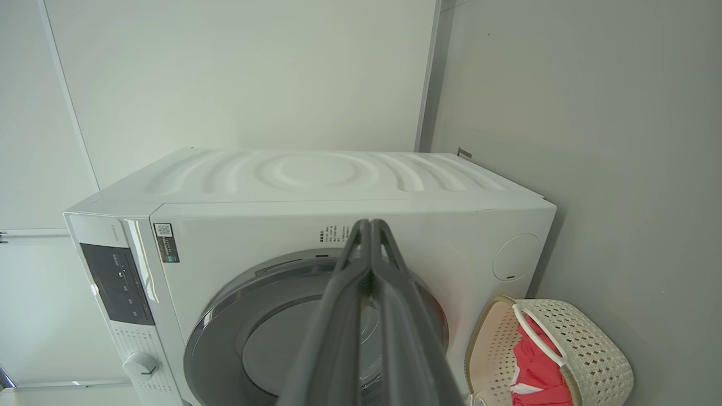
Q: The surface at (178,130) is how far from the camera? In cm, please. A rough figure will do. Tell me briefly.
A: Estimated at 86 centimetres.
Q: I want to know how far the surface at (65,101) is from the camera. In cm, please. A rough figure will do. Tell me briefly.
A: It's roughly 75 centimetres from the lens.
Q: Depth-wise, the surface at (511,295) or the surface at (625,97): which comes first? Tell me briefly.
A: The surface at (625,97) is the nearer one.
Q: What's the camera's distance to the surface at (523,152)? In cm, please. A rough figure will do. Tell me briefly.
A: Roughly 63 centimetres.
